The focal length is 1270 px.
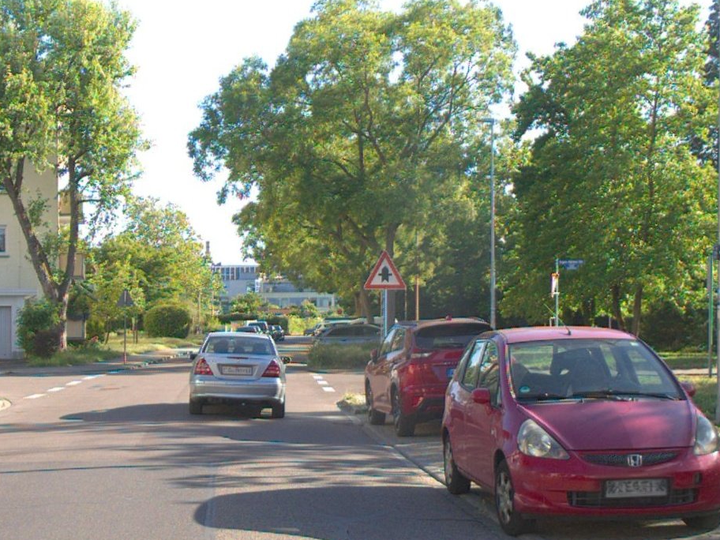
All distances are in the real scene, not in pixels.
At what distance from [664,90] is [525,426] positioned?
42.5 m

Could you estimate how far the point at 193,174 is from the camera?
49.5m

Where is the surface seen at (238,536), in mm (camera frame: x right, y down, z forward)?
(-903, 1892, 9401)

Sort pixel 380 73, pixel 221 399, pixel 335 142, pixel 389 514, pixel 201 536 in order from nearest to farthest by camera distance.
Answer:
1. pixel 201 536
2. pixel 389 514
3. pixel 221 399
4. pixel 380 73
5. pixel 335 142

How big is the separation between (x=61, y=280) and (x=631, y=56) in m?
26.0

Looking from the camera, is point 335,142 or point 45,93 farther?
point 335,142

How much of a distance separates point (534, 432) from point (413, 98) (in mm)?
38347

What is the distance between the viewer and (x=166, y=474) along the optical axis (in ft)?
43.5

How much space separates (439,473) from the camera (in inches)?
558

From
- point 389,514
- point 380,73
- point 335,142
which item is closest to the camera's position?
point 389,514

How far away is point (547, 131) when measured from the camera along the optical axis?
219ft

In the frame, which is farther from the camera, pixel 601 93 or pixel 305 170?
pixel 601 93

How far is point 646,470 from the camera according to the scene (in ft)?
31.0

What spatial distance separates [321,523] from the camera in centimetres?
1028

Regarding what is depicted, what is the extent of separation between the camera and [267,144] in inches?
1796

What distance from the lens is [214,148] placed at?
4845 cm

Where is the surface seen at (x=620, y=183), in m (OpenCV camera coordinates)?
(9.86, -3.13, 50.03)

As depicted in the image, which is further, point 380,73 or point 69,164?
point 69,164

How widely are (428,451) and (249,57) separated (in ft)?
113

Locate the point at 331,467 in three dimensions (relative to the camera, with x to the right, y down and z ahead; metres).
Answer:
(-0.32, 2.13, 14.36)

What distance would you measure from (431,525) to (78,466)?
5421mm

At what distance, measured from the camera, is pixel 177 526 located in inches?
390

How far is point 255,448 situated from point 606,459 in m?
7.63
